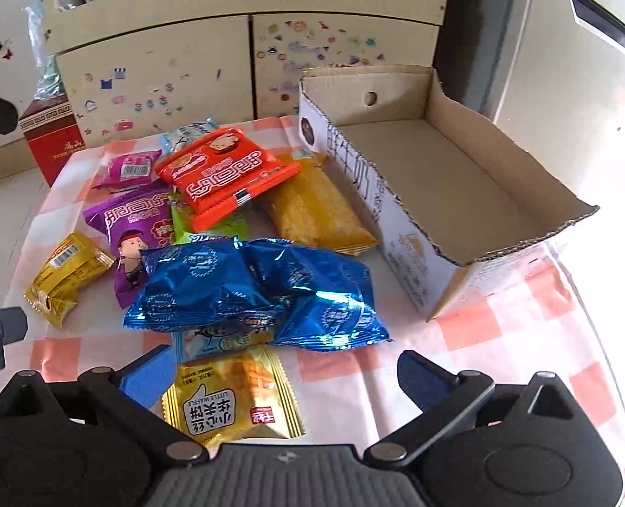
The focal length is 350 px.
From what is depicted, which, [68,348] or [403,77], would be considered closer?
[68,348]

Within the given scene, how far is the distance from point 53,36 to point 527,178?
1.931 ft

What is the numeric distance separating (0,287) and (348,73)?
0.827 metres

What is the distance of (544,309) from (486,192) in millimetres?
146

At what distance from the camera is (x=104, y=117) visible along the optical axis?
0.396 m

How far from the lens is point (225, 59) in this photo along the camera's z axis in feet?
1.263

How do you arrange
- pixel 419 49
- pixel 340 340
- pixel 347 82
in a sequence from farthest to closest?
1. pixel 419 49
2. pixel 347 82
3. pixel 340 340

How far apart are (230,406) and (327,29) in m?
0.434

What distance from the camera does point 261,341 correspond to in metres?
0.222

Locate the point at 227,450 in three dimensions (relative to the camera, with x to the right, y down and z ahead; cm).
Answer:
(-1.5, 3.6, 5.4)

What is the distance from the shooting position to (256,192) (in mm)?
259

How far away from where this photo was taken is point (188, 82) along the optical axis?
0.395 metres

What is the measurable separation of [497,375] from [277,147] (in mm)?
330

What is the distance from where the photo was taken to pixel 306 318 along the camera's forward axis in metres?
0.181

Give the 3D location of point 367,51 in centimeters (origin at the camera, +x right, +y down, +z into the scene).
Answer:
(7.9, -27.8, 41.3)

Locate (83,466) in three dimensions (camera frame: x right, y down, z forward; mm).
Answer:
(-39, 37, 41)

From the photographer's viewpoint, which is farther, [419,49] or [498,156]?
[419,49]

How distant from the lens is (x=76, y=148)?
57.3 cm

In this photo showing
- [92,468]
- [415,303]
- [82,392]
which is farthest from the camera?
[415,303]

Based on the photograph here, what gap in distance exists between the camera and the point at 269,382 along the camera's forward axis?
7.90 inches

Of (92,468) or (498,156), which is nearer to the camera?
(92,468)

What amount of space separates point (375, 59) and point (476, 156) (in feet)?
0.636

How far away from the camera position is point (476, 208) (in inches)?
12.81
